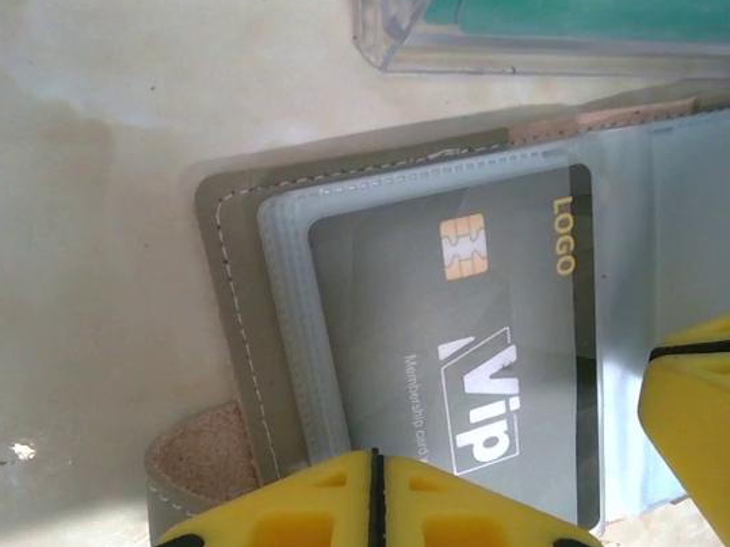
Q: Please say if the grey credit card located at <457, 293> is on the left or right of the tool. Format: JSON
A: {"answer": "right"}
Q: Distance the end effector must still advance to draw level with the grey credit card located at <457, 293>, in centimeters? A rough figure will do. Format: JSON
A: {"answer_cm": 2}
